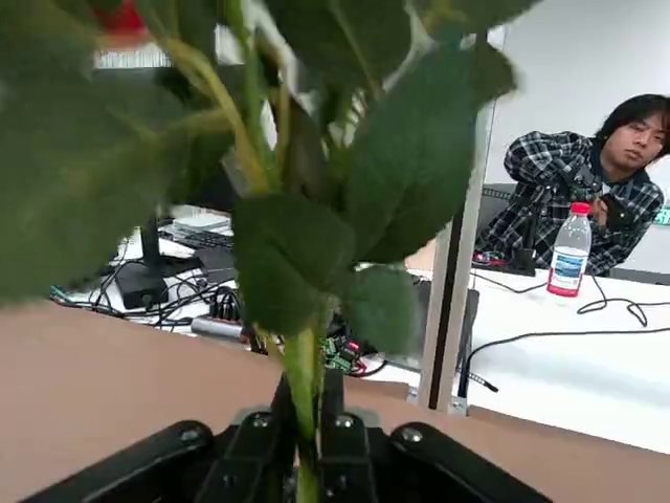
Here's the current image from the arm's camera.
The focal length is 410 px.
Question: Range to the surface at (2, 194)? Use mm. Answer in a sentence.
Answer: The surface at (2, 194) lies at roughly 76 millimeters from the camera.

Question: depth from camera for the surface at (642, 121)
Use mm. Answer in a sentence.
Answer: The depth of the surface at (642, 121) is 1429 millimeters.

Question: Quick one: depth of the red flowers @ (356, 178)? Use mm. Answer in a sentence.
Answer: The distance from the camera to the red flowers @ (356, 178) is 93 millimeters.

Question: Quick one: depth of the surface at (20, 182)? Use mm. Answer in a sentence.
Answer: From the look of it, the surface at (20, 182) is 77 millimeters from the camera.

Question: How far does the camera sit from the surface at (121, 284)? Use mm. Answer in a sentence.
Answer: Measured from the camera, the surface at (121, 284) is 825 millimeters away.

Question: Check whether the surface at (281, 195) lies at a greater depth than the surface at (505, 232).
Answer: no

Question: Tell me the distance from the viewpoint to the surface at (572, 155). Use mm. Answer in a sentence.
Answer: The surface at (572, 155) lies at roughly 1601 millimeters from the camera.

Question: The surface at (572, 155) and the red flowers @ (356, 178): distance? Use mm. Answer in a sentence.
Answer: As the crow flies, the surface at (572, 155) to the red flowers @ (356, 178) is 1813 millimeters.

